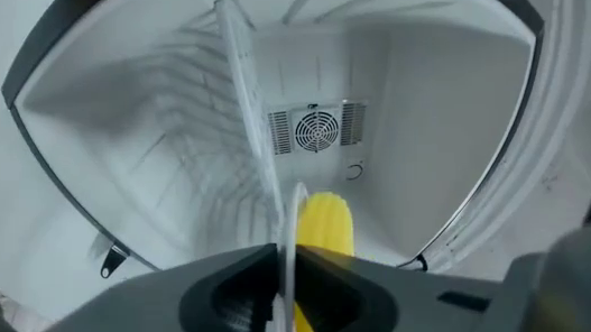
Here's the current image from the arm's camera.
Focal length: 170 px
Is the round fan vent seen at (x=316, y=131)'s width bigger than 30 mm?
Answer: Yes.
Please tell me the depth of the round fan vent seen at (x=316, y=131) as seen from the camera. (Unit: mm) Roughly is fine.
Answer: ~299 mm.
